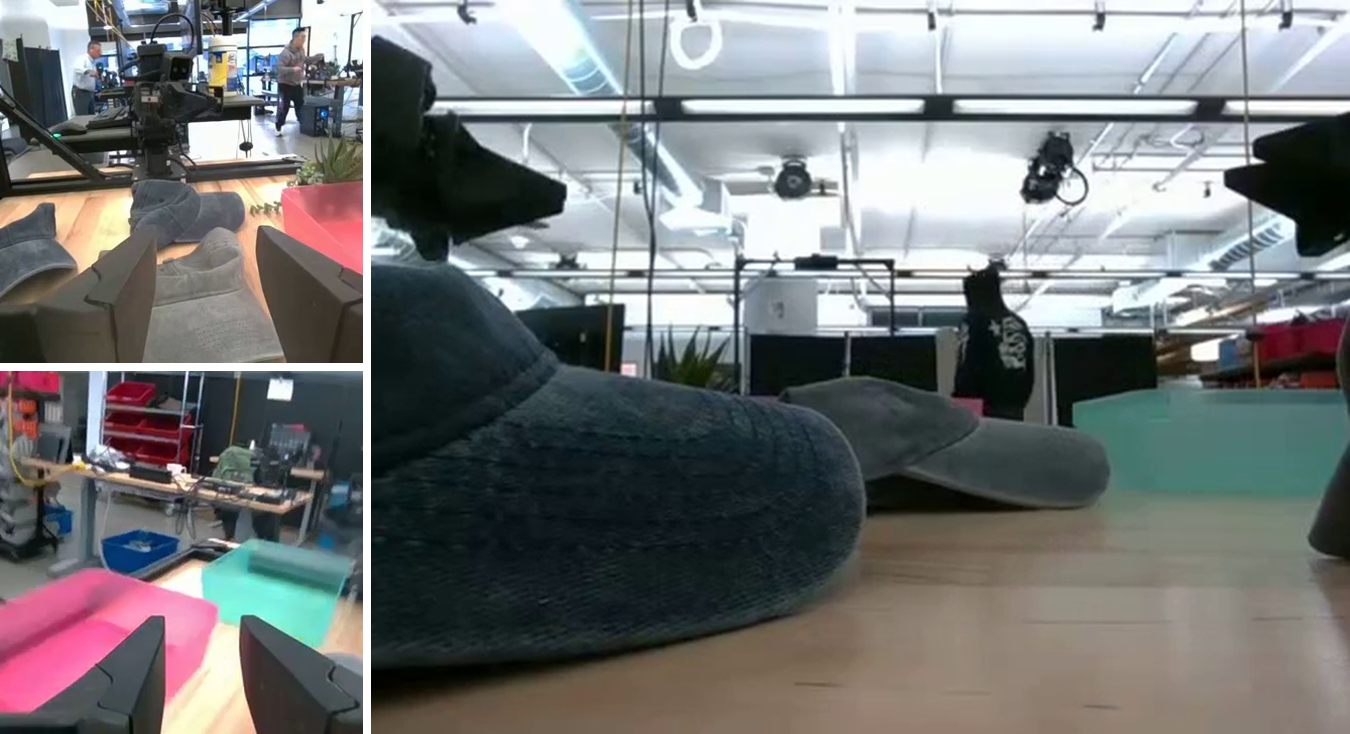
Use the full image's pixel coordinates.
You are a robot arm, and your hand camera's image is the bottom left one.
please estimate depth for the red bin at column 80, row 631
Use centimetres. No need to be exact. about 50 centimetres
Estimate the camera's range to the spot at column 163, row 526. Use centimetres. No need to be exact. about 417 centimetres
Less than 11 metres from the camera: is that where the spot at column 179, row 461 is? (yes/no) yes
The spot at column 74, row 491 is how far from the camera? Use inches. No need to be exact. about 161 inches
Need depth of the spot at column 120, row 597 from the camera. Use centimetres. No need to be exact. about 52 centimetres
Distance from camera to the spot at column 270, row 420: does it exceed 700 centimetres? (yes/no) no
